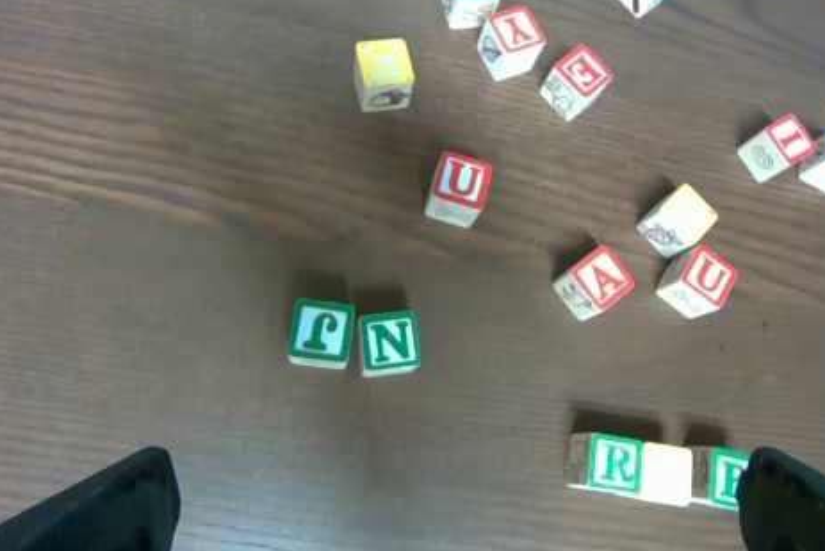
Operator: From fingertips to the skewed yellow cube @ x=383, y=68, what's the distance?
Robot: 0.294 m.
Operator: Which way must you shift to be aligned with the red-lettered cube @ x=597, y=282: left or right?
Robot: Right.
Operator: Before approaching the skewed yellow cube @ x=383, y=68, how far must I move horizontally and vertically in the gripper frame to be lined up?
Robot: 0.041 m left, then 0.033 m up.
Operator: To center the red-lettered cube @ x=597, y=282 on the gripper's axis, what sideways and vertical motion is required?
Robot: 0.083 m right, then 0.076 m down.
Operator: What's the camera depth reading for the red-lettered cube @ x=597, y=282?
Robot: 0.331 m.
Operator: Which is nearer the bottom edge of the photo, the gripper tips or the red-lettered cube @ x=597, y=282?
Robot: The gripper tips.
